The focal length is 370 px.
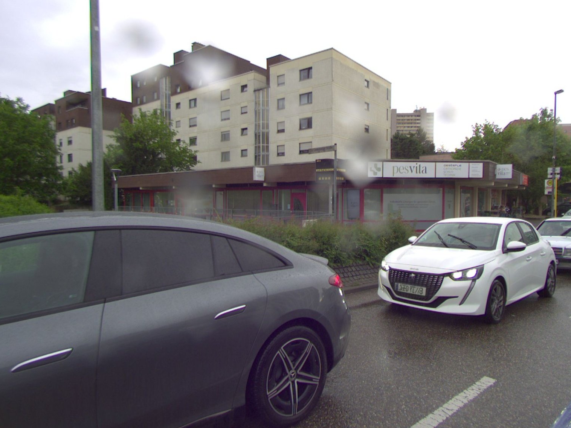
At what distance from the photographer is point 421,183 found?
856 inches

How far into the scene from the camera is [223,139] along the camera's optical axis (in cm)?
5128

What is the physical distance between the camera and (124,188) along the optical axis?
38357 millimetres

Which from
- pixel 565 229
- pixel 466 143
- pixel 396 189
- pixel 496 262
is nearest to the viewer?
pixel 496 262

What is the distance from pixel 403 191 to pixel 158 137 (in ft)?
107

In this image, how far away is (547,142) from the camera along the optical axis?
4013 cm

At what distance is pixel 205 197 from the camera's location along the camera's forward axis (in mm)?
30313

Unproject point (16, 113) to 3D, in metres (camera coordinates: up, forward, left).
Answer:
(9.85, 38.02, 27.31)

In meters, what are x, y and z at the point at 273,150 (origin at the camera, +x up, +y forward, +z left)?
(7.50, 45.64, 1.51)

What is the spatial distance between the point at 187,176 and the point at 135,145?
39.4ft

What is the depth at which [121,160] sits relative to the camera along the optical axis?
37892 millimetres

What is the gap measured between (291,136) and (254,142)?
6.10 metres

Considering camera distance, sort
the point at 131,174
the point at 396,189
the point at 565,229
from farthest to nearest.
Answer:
the point at 131,174
the point at 396,189
the point at 565,229

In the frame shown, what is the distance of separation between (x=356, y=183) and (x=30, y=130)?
33304mm

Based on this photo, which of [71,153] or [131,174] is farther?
[71,153]

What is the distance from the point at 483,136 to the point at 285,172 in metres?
32.0

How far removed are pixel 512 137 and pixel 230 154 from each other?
34.0 meters

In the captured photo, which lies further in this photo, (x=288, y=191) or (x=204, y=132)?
(x=204, y=132)

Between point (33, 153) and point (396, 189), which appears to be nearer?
point (396, 189)

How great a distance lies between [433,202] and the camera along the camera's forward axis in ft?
71.9

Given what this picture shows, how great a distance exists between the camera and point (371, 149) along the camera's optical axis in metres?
47.5

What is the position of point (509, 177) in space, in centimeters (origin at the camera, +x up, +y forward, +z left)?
(239, 2559, -1540)

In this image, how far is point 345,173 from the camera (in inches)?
813
